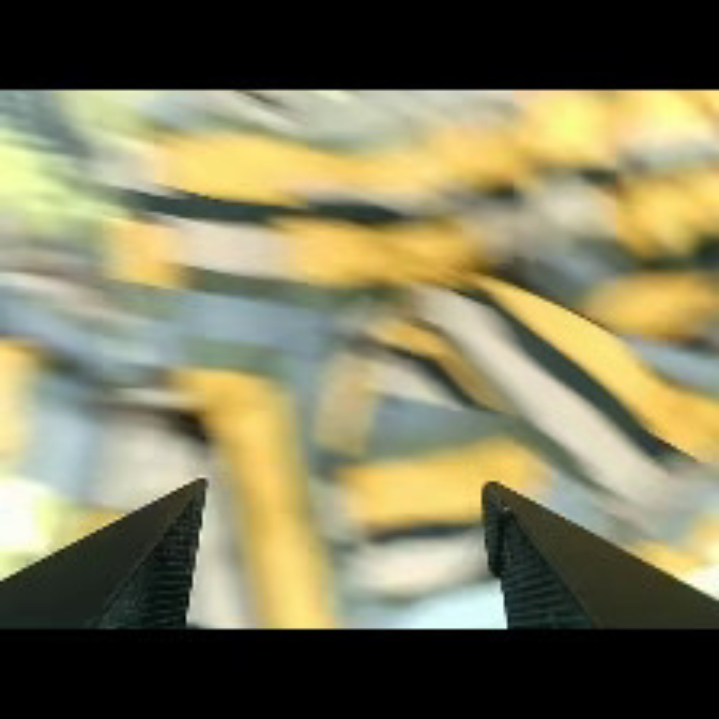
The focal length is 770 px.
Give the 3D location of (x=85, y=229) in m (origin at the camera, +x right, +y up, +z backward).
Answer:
(-0.122, 0.071, -0.377)

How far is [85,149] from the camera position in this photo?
369 mm

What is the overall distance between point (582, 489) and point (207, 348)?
0.232 meters

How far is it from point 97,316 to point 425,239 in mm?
176

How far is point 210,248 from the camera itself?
0.392 m

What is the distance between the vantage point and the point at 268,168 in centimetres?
39.2

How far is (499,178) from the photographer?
0.421m

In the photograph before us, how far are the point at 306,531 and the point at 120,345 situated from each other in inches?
5.56

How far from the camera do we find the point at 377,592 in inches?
17.24

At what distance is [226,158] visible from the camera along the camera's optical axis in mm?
385

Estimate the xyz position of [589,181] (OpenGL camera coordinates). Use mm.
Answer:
(141, 107, -429)

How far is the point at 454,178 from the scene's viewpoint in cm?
41.6

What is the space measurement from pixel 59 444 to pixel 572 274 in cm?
29.2

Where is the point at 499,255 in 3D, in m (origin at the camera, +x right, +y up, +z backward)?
(0.090, 0.066, -0.425)

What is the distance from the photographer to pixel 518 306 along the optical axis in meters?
0.421

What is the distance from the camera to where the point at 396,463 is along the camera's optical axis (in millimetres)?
428

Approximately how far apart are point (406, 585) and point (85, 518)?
0.594ft

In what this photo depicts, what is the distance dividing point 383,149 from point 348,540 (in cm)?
21.4
